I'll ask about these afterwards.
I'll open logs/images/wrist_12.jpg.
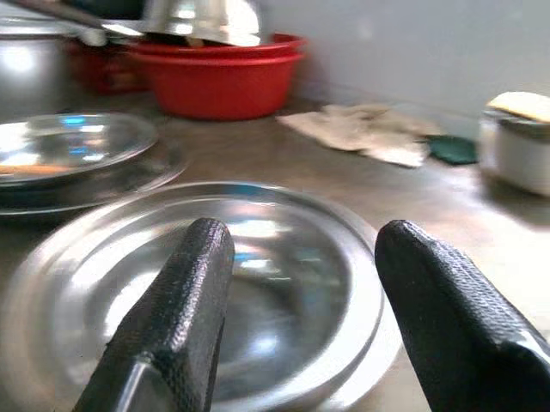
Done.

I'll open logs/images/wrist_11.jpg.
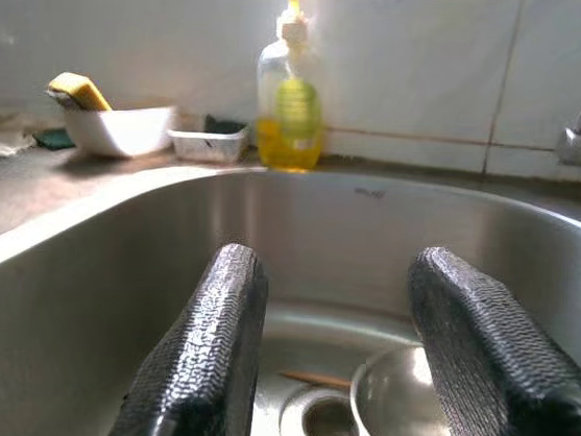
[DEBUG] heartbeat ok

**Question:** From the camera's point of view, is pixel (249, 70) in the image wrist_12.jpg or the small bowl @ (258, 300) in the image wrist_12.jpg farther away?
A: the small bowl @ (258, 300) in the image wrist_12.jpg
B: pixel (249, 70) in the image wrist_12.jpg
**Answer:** B

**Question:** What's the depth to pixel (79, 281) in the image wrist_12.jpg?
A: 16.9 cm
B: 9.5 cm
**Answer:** A

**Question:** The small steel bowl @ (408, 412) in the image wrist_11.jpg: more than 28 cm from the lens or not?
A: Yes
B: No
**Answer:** A

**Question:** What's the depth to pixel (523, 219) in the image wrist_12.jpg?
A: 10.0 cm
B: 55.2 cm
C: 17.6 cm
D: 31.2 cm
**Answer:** D

